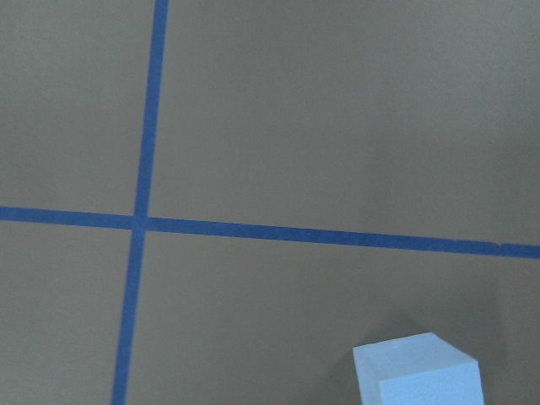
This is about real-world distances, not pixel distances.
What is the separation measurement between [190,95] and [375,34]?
155 millimetres

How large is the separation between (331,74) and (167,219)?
171 mm

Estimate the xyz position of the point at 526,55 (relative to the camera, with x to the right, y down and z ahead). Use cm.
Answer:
(20.6, -12.0, 31.3)

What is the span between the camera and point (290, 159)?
0.31 metres

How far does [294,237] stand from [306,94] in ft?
0.37

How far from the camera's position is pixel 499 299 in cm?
30.6

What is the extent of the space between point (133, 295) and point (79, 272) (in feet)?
0.15

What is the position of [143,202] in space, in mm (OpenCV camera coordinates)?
(-98, -1, 302)

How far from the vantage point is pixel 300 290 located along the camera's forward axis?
11.92 inches

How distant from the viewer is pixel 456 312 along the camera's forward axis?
30.5cm

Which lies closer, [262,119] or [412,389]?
[412,389]

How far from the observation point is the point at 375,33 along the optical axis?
311 millimetres

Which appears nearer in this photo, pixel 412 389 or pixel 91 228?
pixel 412 389

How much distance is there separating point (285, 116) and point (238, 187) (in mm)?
67

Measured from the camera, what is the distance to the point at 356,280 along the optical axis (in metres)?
0.30

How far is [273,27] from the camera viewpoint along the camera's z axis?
0.31 m

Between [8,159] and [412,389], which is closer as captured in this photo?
[412,389]

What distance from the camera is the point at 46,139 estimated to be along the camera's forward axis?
30.2cm

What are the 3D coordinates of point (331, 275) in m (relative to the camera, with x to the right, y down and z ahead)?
(0.047, 0.055, 0.304)

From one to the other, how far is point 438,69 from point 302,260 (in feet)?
0.61

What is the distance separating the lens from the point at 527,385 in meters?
0.30
